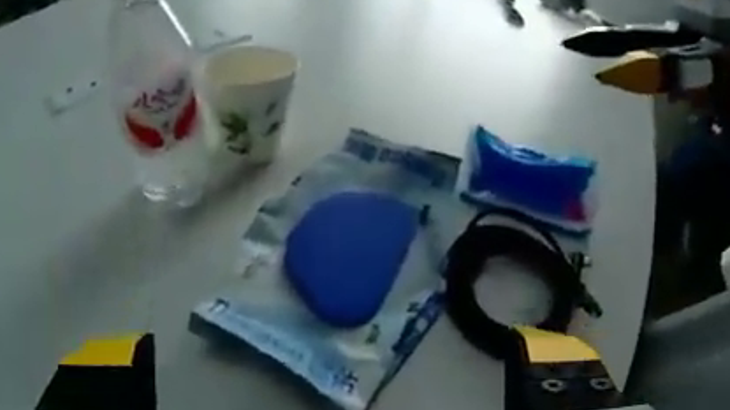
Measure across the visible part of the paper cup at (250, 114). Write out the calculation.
Actual size ≈ 9.7 cm
Endpoints: (250, 46), (250, 162)
Size in the image = 162 - 46 = 116 px
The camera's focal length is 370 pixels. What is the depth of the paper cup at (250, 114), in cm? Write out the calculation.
Distance from the camera = focal length · actual size / size in the image = 370 · 9.7 / 116 = 30.9 cm
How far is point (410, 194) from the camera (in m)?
0.282
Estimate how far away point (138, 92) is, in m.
0.189
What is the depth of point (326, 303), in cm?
21.0
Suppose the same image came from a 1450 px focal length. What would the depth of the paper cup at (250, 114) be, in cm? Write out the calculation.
Distance from the camera = focal length · actual size / size in the image = 1450 · 9.7 / 116 = 121.2 cm
